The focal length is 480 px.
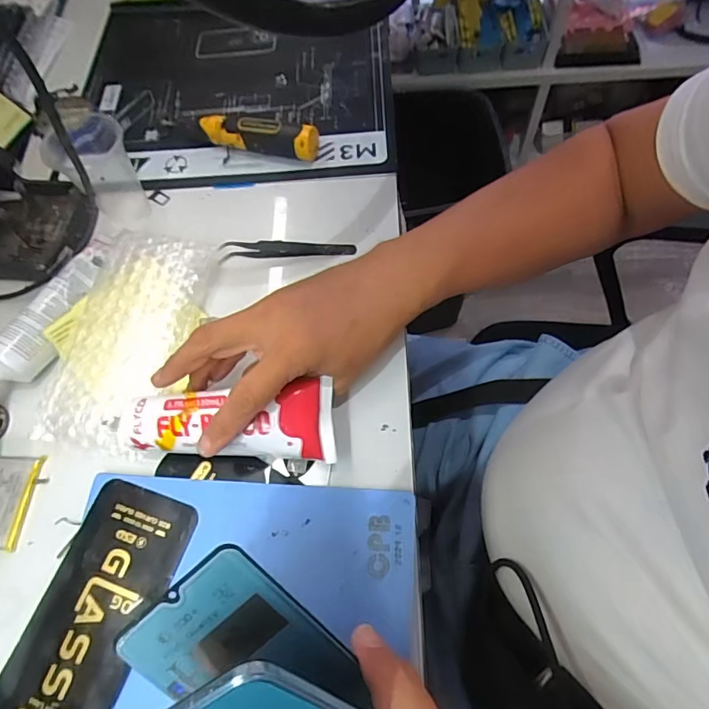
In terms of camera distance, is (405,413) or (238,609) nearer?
(238,609)

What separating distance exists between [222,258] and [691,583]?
1.288ft

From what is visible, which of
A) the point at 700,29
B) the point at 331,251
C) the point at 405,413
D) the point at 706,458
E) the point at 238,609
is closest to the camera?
the point at 238,609

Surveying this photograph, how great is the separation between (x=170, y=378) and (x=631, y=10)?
152.7 cm

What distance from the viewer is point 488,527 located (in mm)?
376

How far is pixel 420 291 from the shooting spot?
32.4 cm

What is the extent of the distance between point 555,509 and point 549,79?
1.25m

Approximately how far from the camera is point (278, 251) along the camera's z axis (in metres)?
0.41

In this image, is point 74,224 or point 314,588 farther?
point 74,224

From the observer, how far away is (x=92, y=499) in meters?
0.33

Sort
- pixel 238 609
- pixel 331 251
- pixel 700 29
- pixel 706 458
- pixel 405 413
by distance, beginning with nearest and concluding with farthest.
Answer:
pixel 238 609 → pixel 706 458 → pixel 405 413 → pixel 331 251 → pixel 700 29

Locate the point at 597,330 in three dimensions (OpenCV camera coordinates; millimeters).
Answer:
(344, -34, 682)

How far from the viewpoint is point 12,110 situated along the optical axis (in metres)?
0.53

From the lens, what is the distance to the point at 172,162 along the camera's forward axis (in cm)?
48.0

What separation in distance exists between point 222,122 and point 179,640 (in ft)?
1.40

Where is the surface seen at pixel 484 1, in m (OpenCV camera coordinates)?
(0.328, -0.891, 1.218)

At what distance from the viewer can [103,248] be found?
41.6cm

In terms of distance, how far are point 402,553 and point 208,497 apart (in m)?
0.13

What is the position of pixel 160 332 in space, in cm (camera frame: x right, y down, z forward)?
(-14.9, -1.7, 37.1)

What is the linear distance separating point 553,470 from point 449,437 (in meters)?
0.20

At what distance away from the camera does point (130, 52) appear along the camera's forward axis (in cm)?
52.8

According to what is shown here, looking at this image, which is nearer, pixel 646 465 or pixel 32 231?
pixel 646 465

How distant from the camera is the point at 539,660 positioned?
342 mm
